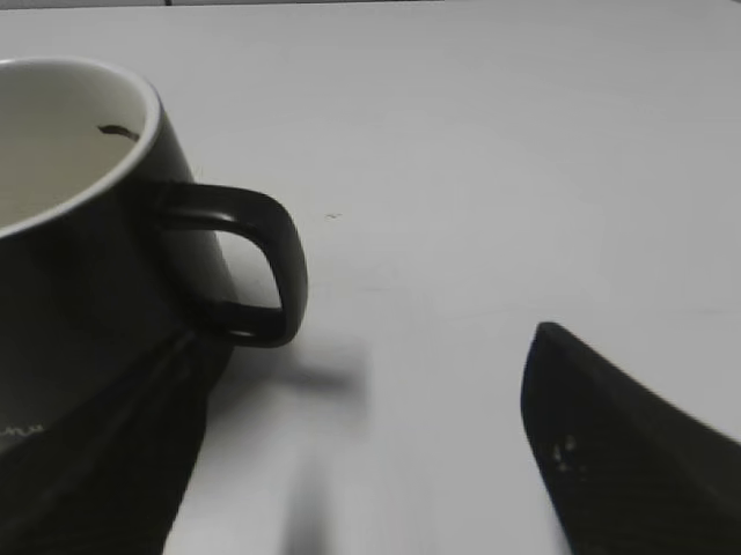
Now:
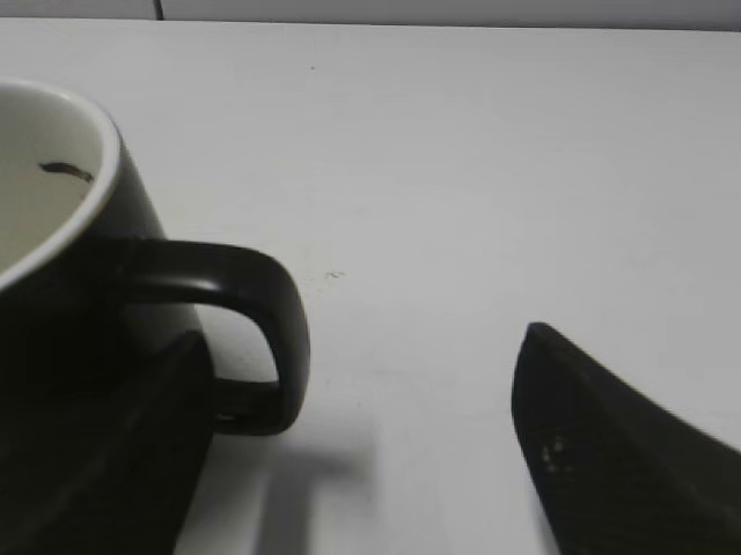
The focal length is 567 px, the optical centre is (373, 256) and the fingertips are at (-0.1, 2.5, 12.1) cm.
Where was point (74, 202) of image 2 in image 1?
[121, 154]
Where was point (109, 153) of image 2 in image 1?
[151, 116]
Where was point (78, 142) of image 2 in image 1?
[127, 109]
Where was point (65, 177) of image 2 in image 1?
[117, 137]
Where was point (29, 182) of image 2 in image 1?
[89, 142]
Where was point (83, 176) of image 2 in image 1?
[132, 136]
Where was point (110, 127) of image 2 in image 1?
[153, 95]
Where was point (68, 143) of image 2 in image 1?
[120, 110]
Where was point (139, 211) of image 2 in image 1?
[174, 160]
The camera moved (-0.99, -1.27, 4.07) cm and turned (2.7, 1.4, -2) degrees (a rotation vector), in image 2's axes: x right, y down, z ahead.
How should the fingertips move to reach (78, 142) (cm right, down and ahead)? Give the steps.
Same point in image 1: (127, 109)
Lens distortion: small
Without the rotation = (127, 109) rotated by (-2.7, -1.4, 2) degrees = (118, 127)
Parallax in x = 118 - 78 = 40 px
Pixels from centre = 118 - 373 = -255 px
Depth = (focal length * move right - pixels from centre * move ahead) / parallax = (567 * (-0.99) - (-255) * 4.07) / 40 = (-561.33 - (-1037.85)) / 40 = 476.52 / 40 = 11.9 cm
Right of the camera = (x - centre x) * depth / focal length = (78 - 373) * 11.9 / 567 = -6.2 cm
Down from the camera = (y - centre y) * depth / focal length = (142 - 256) * 11.9 / 567 = -2.4 cm
Offset = (right, down, depth) - fingertips = (-6.2, -2.4, 11.9) - (-0.1, 2.5, 12.1) = (-6.1, -4.9, -0.2) cm
Would the fingertips close on that exact spot? no
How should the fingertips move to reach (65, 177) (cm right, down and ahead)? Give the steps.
Same point in image 1: (117, 137)
Lens distortion: small
Without the rotation = (117, 137) rotated by (-2.7, -1.4, 2) degrees = (106, 154)
Parallax in x = 106 - 65 = 41 px
Pixels from centre = 106 - 373 = -267 px
Depth = (focal length * move right - pixels from centre * move ahead) / parallax = (567 * (-0.99) - (-267) * 4.07) / 41 = (-561.33 - (-1086.69)) / 41 = 525.36 / 41 = 12.8 cm
Right of the camera = (x - centre x) * depth / focal length = (65 - 373) * 12.8 / 567 = -7.0 cm
Down from the camera = (y - centre y) * depth / focal length = (177 - 256) * 12.8 / 567 = -1.8 cm
Offset = (right, down, depth) - fingertips = (-7.0, -1.8, 12.8) - (-0.1, 2.5, 12.1) = (-6.9, -4.3, 0.7) cm
Would the fingertips close on that exact spot? no
